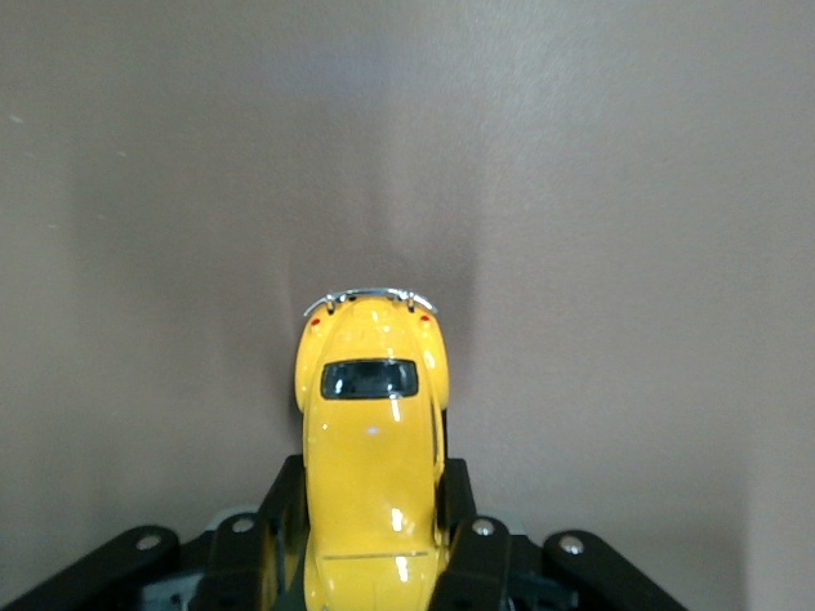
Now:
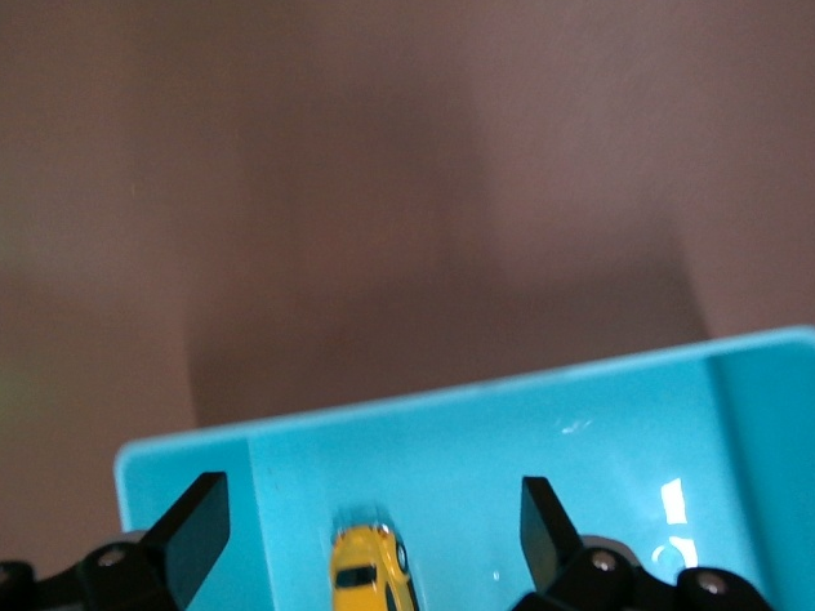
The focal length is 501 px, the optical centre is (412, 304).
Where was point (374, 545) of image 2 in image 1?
moved
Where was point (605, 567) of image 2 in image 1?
on the gripper
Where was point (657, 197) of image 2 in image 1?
[748, 431]
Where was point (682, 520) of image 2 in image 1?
out of view
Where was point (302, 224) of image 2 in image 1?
[156, 331]
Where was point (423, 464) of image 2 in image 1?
out of view
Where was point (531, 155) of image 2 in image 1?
[594, 318]
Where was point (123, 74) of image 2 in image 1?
out of view
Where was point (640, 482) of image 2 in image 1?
out of view
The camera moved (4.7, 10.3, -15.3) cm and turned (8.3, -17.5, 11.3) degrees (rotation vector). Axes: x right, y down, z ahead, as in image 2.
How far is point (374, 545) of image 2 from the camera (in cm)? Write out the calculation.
Same point in image 1: it moved, so can't triangulate
Depth ~ 29.6 cm
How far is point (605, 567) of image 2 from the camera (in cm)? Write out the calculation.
Same point in image 1: it moves with the camera, so can't triangulate
Depth ~ 10.1 cm
